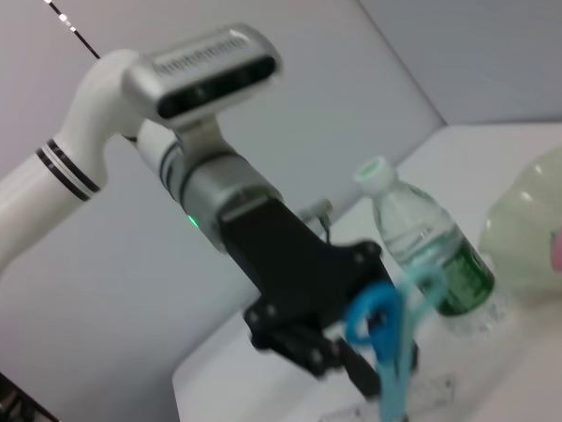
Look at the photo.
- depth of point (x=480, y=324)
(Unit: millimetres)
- 483 millimetres
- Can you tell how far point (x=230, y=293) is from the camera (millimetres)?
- 911 millimetres
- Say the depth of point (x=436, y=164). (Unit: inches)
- 33.0 inches
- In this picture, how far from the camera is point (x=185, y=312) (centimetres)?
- 89.5 centimetres
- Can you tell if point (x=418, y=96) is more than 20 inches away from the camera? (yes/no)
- Yes
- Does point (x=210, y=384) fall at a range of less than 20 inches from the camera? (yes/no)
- No
